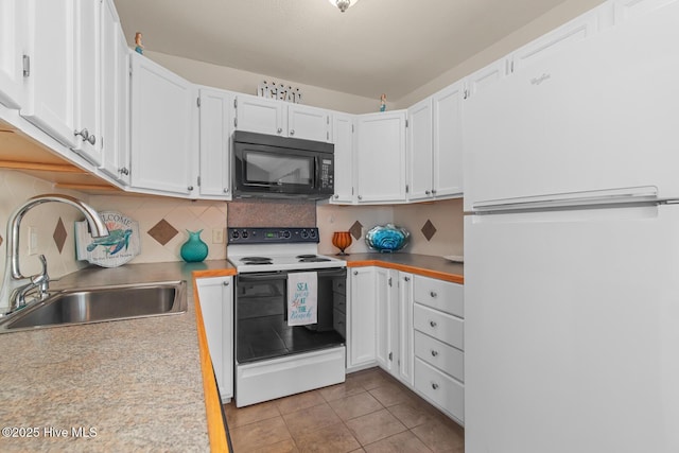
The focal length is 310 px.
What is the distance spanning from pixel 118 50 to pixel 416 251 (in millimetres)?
2558

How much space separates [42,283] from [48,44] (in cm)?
88

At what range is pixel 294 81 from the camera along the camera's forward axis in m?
2.83

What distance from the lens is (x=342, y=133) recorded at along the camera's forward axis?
266 cm

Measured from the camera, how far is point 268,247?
8.59ft

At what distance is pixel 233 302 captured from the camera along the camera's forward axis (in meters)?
1.98

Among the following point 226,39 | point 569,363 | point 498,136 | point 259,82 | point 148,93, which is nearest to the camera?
point 569,363

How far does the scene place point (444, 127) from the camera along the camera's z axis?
222 cm

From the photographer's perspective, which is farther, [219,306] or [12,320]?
[219,306]

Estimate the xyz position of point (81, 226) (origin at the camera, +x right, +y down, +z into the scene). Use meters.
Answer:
(-1.60, 0.00, 1.90)

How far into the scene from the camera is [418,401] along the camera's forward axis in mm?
2027

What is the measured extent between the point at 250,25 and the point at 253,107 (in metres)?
0.52

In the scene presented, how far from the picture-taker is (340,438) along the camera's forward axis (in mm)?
1674

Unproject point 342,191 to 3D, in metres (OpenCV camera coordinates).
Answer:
(0.02, -0.30, 2.66)

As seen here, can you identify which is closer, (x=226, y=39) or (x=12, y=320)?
(x=12, y=320)

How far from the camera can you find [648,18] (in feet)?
2.60

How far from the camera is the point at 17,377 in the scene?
1.85 ft

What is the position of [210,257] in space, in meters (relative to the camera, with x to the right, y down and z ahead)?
(-1.04, 0.25, 2.47)

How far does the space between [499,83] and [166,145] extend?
1.90 meters

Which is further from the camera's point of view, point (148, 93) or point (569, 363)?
point (148, 93)

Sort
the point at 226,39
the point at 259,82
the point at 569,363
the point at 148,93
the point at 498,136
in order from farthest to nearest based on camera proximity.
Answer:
the point at 259,82 > the point at 226,39 > the point at 148,93 > the point at 498,136 > the point at 569,363

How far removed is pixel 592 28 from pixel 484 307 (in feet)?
4.51

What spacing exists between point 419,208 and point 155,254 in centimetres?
226
